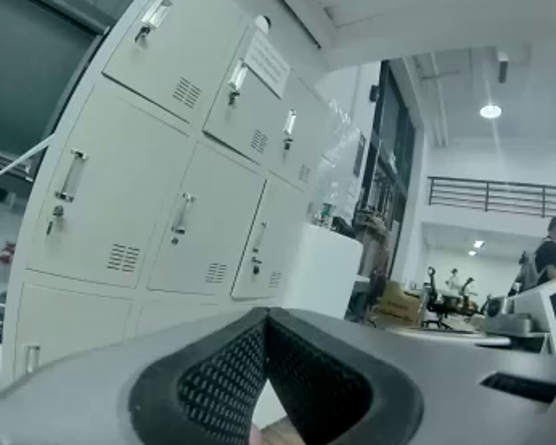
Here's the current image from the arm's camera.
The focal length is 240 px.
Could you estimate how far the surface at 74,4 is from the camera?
632 mm

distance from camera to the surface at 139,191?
519 mm

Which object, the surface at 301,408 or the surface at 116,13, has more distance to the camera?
the surface at 116,13

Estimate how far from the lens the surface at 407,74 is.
3877 mm

